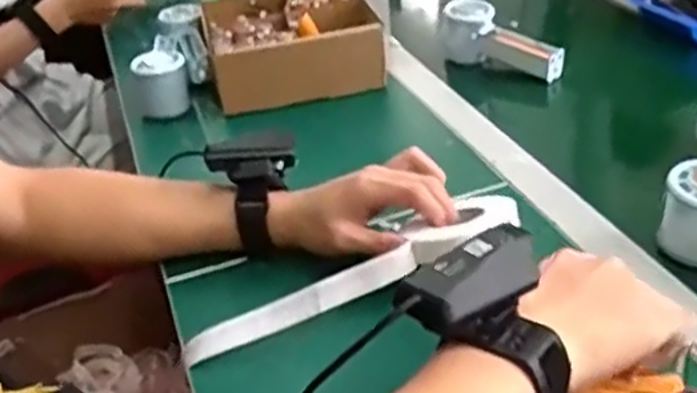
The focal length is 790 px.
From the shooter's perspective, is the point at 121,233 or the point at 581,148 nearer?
the point at 121,233

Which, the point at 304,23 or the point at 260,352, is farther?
the point at 304,23

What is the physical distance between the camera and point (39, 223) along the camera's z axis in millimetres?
625

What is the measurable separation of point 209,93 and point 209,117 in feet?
0.139

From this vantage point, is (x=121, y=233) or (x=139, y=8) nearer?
(x=121, y=233)

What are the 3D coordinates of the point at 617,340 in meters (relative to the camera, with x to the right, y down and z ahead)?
(0.132, 0.071, 0.389)

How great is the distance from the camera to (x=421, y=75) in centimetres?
93.6

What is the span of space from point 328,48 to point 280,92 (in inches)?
2.73

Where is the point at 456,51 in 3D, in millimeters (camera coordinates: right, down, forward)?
(126, -169, 924)

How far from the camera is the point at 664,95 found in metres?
1.083

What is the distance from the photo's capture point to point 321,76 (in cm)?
85.2

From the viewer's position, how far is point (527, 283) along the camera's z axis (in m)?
0.370

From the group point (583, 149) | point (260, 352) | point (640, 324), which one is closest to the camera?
point (640, 324)

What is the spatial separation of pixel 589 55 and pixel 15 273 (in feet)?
3.155

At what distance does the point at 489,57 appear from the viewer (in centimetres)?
91.6

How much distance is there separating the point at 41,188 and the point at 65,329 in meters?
0.788

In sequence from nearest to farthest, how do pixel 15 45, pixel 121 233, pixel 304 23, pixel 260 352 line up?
pixel 260 352 → pixel 121 233 → pixel 304 23 → pixel 15 45

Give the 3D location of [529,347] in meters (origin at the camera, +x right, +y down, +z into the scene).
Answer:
(0.081, 0.067, 0.355)

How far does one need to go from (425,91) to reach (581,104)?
0.416m

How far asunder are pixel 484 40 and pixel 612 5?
28.7 cm

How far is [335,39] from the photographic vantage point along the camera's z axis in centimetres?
83.3

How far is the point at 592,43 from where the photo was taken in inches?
45.21

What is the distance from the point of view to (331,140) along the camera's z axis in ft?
2.917
